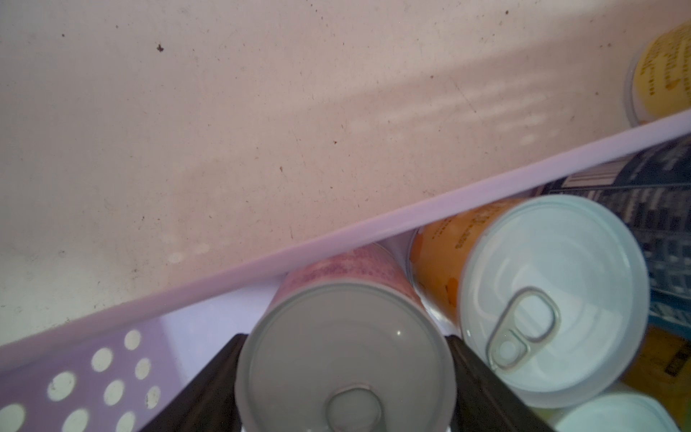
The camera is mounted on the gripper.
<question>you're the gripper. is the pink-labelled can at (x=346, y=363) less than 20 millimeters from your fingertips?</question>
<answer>no</answer>
